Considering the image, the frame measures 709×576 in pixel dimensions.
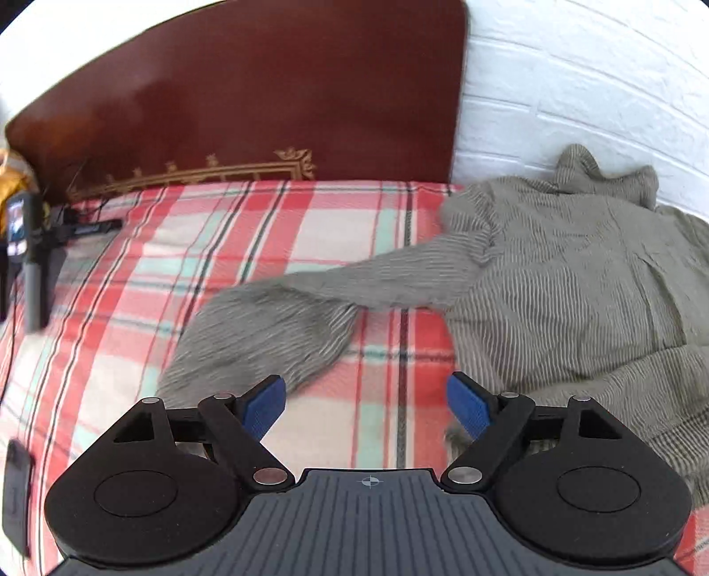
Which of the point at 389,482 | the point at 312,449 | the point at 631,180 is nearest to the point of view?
the point at 389,482

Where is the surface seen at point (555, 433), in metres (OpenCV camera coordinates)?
(0.055, 0.038, 0.077)

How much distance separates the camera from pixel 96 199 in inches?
15.66

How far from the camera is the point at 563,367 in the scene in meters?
0.22

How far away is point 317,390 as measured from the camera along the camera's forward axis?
23.9 cm

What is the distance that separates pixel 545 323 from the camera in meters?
0.23

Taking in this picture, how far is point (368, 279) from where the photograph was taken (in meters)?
0.27

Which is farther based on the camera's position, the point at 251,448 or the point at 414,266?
the point at 414,266

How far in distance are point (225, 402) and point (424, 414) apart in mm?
166

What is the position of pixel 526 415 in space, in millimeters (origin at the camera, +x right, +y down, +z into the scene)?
(46, 33, 80)

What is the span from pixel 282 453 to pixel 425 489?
0.600 feet

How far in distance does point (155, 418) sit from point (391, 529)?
6.9 centimetres

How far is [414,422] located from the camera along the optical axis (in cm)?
22.0

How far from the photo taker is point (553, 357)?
221 mm

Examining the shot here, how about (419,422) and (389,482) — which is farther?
(419,422)

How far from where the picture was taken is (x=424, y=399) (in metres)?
0.23

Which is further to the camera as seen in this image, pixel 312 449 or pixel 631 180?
pixel 631 180

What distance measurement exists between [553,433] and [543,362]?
167mm

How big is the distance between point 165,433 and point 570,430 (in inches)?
4.09

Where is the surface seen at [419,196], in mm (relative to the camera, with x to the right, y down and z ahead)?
(66, -117, 360)

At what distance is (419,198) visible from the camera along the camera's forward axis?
35.7 centimetres

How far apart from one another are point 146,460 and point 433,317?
0.24 metres

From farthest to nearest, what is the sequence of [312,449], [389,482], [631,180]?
[631,180]
[312,449]
[389,482]
